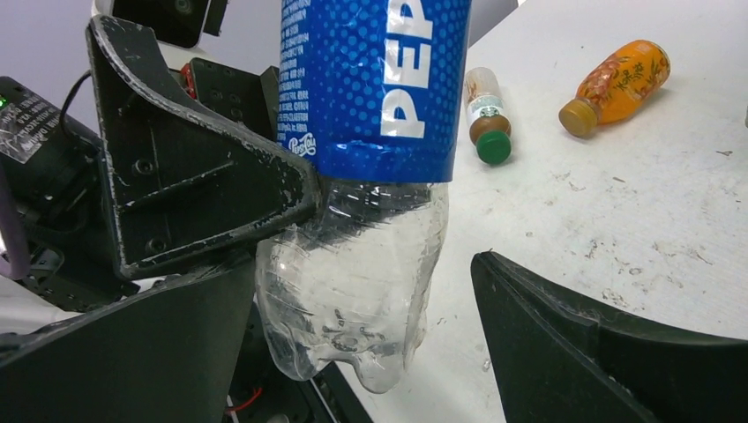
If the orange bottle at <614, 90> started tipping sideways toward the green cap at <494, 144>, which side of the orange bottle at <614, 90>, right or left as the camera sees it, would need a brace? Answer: Left
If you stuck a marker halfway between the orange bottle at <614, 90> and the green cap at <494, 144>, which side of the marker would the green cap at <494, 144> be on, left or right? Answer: Left
